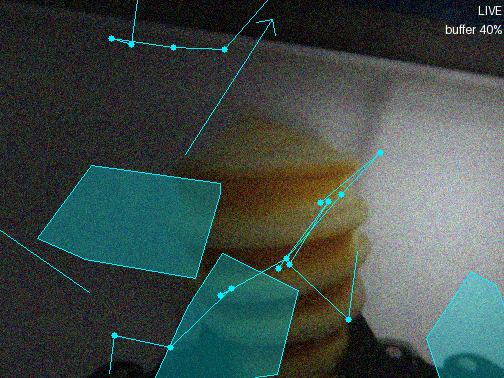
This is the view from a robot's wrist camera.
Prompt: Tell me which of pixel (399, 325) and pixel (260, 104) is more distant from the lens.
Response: pixel (399, 325)

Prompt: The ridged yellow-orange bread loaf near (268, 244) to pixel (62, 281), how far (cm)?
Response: 10.1

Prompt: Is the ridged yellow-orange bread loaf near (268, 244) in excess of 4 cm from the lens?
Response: Yes.

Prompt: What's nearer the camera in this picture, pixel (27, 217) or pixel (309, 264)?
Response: pixel (309, 264)

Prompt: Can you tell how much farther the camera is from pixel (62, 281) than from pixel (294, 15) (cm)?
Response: 3.0

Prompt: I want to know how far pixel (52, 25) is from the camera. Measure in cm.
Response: 11.8

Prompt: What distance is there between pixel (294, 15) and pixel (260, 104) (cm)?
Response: 3.1

